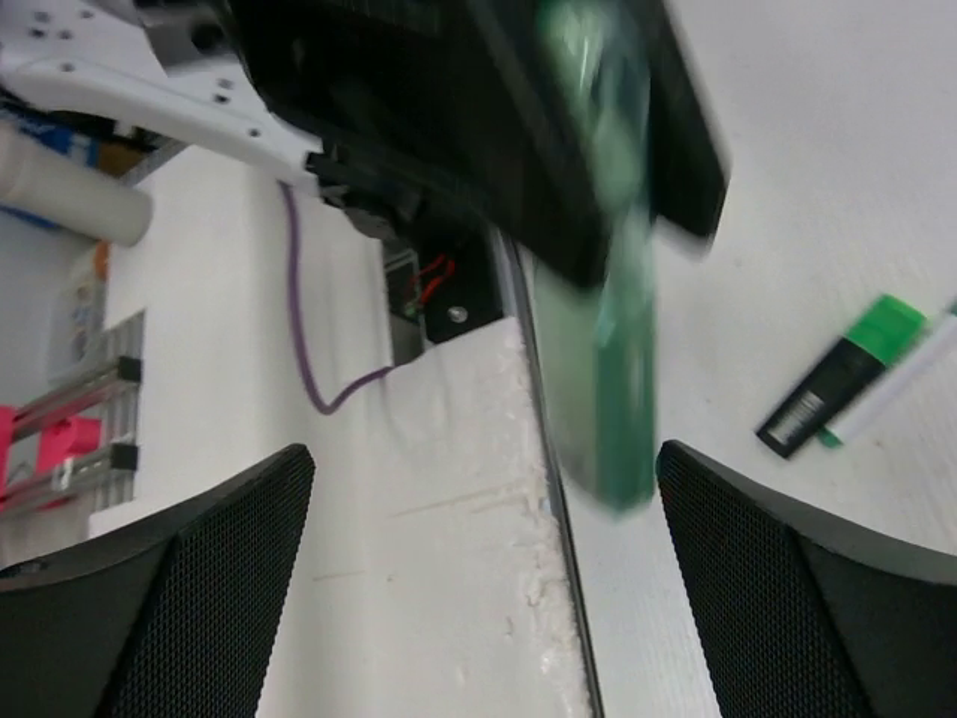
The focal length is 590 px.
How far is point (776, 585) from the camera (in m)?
0.088
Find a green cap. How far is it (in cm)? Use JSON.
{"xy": [888, 328], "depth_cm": 31.5}
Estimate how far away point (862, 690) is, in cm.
6.9
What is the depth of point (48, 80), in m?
0.318
